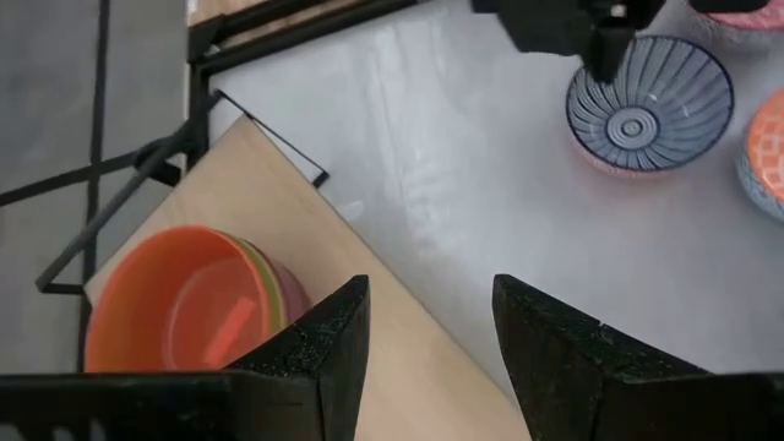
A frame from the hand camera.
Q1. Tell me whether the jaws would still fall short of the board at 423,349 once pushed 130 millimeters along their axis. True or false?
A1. False

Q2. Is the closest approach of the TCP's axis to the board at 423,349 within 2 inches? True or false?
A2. False

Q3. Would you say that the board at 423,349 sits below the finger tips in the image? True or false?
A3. True

